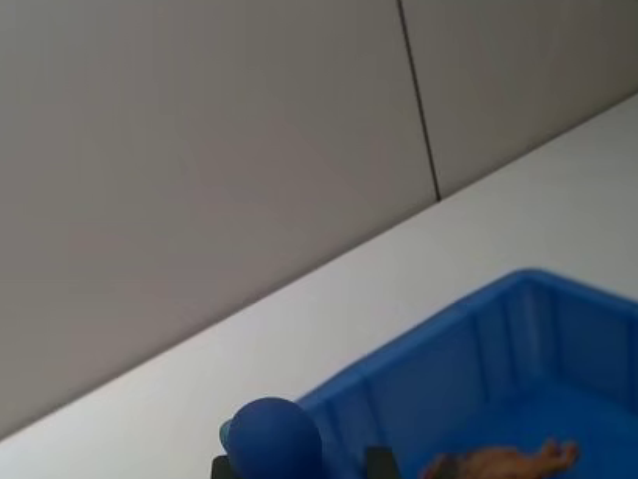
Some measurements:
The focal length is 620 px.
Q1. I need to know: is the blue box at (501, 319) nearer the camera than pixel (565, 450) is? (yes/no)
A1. No

